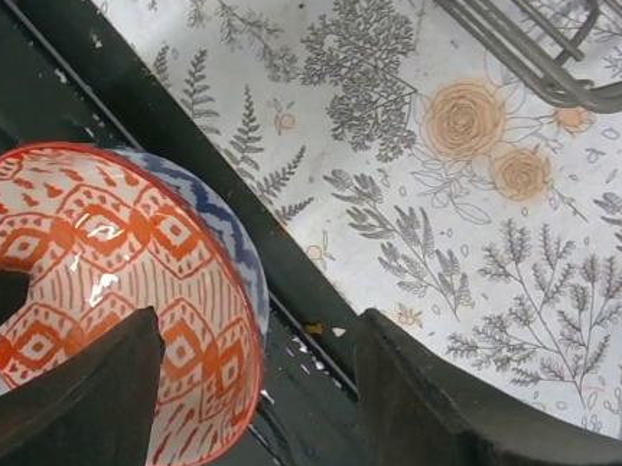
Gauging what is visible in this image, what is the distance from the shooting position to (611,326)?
0.36 metres

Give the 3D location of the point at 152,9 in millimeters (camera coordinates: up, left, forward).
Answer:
(115, 82, 316)

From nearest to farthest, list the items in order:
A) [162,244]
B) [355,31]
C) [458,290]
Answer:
[162,244], [355,31], [458,290]

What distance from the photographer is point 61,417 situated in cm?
7.9

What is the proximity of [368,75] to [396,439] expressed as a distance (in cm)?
24.9

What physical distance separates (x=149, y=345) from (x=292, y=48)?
22.4cm

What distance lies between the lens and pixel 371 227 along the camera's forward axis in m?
0.34

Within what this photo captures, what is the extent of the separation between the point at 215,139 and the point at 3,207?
0.15 m

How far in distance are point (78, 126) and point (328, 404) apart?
0.699 feet

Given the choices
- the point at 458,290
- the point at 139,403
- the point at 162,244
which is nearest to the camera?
the point at 139,403

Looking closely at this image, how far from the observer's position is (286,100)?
0.33 m

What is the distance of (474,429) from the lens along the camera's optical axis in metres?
0.08

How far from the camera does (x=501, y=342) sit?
361mm

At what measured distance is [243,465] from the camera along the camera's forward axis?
1.235 feet

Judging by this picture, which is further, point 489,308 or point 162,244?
point 489,308

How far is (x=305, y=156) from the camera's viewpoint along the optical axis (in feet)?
1.10

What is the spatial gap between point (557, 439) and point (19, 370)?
0.670 feet

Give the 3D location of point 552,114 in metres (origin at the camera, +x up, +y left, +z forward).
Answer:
(0.060, -0.122, 0.331)

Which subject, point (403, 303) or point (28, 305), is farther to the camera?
point (403, 303)

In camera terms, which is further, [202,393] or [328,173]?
[328,173]

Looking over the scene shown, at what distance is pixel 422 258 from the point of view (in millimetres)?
349

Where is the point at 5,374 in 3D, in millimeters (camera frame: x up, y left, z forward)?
(-52, 113, 219)
